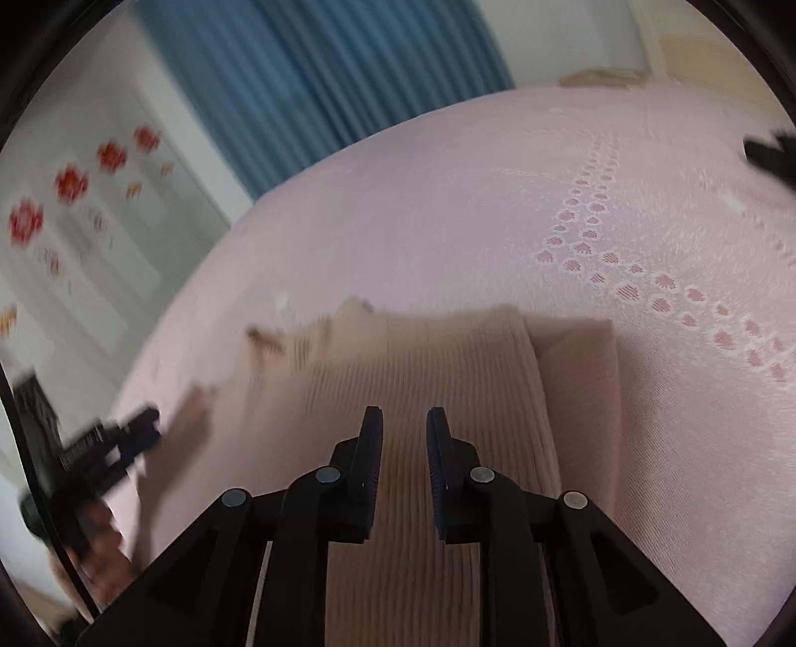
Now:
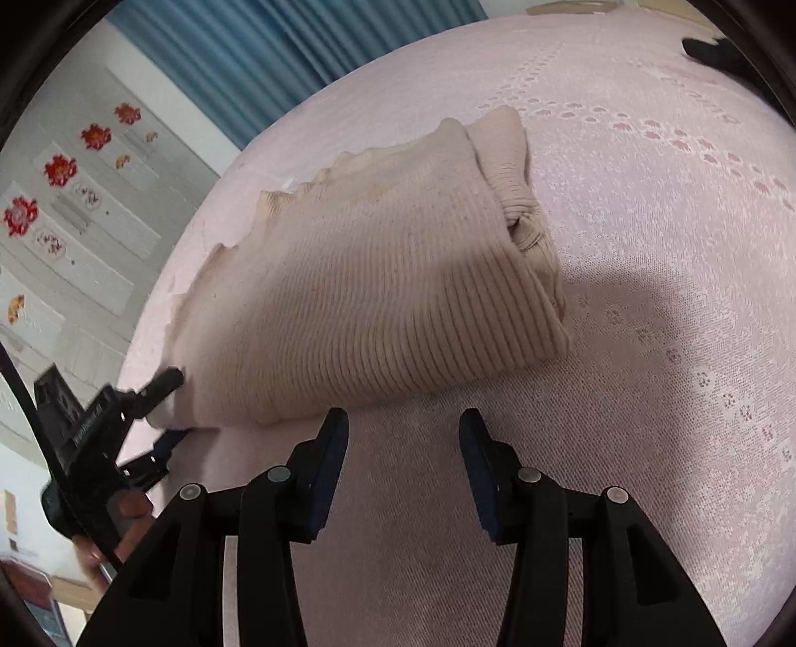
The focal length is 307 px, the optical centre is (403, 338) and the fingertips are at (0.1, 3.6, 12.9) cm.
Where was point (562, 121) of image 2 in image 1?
[655, 322]
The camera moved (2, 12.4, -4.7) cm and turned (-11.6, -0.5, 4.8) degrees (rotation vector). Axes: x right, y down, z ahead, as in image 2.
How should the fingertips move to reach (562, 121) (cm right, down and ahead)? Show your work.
Match in image 1: (655, 322)
Lens distortion: too large to triangulate
Depth by eye ≈ 17.4 cm
Right of the camera ≈ 12.7 cm
Down from the camera ≈ -17.3 cm
From the fingertips = (right, down, depth) − fingertips = (12.7, -17.3, 17.4) − (0.1, 3.6, 12.9) = (12.6, -20.9, 4.5) cm
Between the fingers? no
